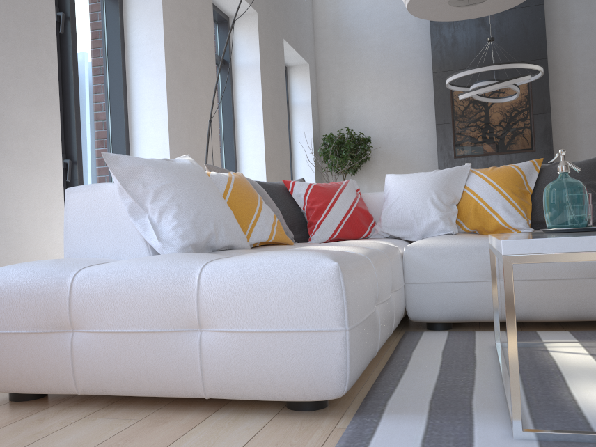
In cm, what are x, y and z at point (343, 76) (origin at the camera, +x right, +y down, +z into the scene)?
(69, -224, 944)

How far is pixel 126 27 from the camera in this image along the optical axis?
4.76 meters

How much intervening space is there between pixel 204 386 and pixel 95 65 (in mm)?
3548

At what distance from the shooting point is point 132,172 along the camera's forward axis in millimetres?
2270

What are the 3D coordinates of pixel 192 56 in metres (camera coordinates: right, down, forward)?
(-0.89, -1.41, 5.16)

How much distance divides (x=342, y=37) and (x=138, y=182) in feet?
25.5

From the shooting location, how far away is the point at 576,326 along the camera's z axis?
2.83 m

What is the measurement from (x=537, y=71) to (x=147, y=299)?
7.94 metres

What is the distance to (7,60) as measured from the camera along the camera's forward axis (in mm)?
3024

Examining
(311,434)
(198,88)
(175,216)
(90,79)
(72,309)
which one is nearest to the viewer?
(311,434)

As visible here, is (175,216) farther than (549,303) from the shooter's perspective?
No

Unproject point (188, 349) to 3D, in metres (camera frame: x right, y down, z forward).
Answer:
(-0.30, 0.35, 1.69)

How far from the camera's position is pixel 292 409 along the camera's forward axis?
1699mm

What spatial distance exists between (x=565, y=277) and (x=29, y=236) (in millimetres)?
2554

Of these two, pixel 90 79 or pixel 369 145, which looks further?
pixel 369 145

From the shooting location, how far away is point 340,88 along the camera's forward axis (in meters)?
9.45

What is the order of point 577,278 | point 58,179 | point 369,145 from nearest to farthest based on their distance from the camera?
point 577,278, point 58,179, point 369,145

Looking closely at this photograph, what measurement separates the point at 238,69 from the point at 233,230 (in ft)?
15.9

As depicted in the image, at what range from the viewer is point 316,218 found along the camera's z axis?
3516 millimetres

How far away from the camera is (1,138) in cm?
295

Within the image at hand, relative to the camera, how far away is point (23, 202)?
10.1 feet

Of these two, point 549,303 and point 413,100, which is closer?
point 549,303

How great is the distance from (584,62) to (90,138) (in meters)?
6.97
